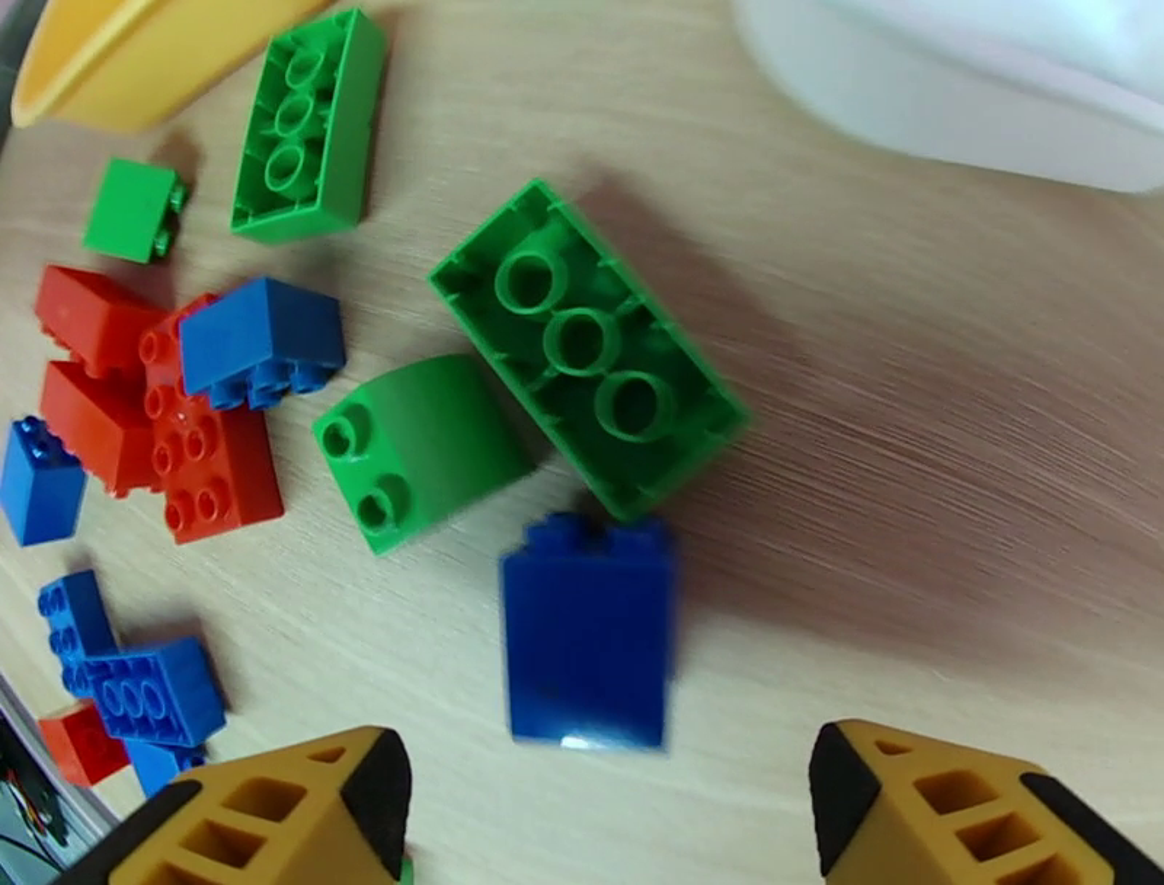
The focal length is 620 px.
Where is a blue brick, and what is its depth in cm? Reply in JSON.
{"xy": [590, 641], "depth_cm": 10.8}
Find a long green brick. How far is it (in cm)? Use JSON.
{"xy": [590, 351], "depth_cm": 11.8}
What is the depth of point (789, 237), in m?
0.126
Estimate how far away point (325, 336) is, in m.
0.137
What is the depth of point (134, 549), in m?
0.167
